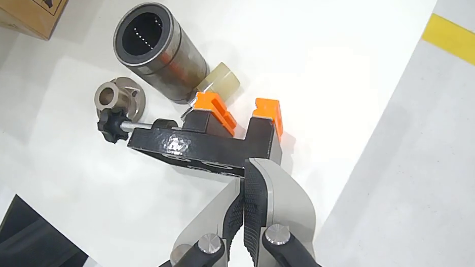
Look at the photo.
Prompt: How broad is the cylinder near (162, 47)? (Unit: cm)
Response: 4.7 centimeters

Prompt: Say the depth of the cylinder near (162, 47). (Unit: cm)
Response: 16.9 centimeters

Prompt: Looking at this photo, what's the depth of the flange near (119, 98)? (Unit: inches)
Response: 9.0 inches

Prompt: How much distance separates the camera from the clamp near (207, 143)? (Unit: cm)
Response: 16.2 centimeters

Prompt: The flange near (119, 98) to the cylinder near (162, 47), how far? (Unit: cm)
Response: 8.8 centimeters

